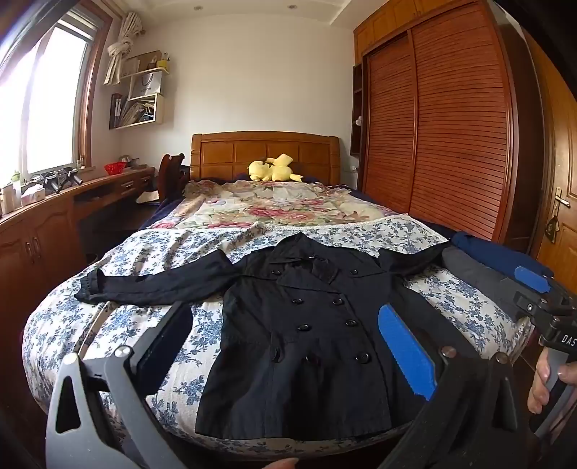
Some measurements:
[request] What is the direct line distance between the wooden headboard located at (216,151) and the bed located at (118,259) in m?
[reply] Estimated: 1.59 meters.
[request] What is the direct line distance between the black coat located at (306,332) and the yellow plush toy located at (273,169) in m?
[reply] Estimated: 1.71 meters.
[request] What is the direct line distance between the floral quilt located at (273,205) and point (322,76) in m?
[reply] Estimated: 1.60 meters.
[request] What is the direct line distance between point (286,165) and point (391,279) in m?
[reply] Estimated: 1.61 meters.
